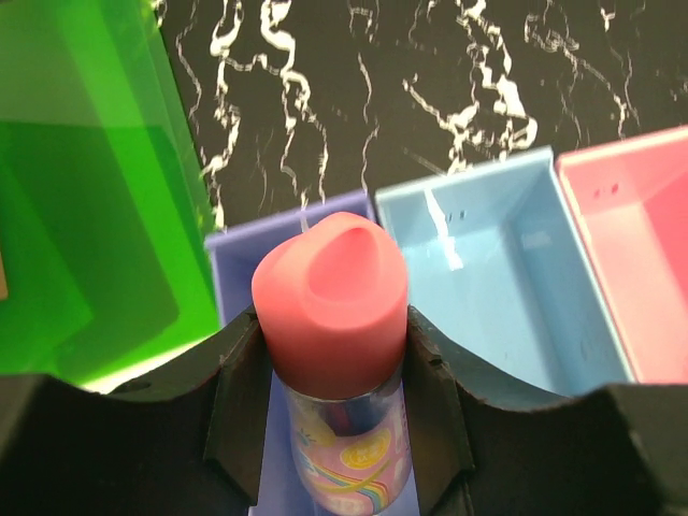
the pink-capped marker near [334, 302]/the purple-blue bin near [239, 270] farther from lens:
purple-blue bin
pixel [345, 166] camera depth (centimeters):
27
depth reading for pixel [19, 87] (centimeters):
31
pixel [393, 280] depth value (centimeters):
11
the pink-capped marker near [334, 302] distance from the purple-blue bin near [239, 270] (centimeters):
10
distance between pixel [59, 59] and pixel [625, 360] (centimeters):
41
